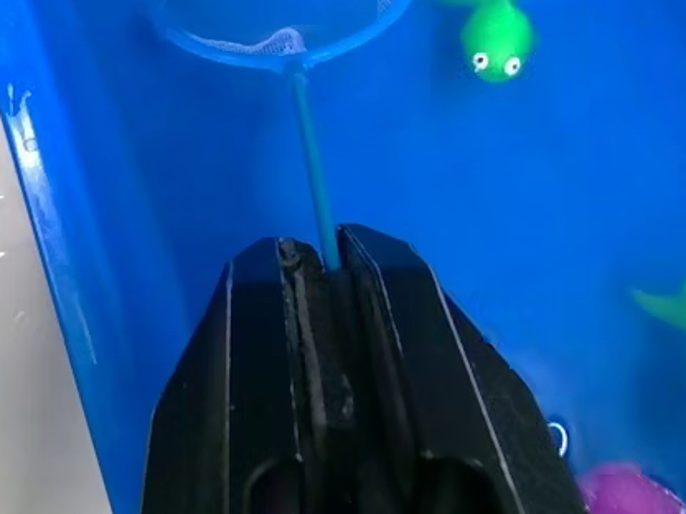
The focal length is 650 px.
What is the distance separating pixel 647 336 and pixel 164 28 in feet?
0.429

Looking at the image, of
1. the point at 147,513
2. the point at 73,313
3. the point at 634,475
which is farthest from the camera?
the point at 634,475

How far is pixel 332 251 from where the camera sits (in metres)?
0.099

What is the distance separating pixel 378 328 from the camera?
6.9cm

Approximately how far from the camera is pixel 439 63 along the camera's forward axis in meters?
0.162

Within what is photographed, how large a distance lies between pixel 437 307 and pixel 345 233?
21 mm

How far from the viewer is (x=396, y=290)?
73mm

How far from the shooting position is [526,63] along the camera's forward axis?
0.546 ft

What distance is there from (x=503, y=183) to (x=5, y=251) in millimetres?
134

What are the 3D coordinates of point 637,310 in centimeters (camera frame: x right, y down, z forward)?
(6.6, 1.2, 15.5)

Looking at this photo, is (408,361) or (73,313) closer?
(408,361)

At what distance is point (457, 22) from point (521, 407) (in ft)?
0.408

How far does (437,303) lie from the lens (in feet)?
0.237

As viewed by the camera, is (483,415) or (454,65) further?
(454,65)

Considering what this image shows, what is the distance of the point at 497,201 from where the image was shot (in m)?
0.160

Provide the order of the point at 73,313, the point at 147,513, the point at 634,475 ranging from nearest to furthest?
the point at 147,513
the point at 73,313
the point at 634,475

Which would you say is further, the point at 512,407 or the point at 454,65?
the point at 454,65

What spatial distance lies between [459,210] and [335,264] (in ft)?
0.225

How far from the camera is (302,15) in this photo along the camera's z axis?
0.150 m

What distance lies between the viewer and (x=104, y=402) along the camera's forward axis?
87mm

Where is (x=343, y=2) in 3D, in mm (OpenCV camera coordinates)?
(0, -61, 152)

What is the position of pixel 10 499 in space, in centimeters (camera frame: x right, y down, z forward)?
(-8.3, 6.1, 15.7)
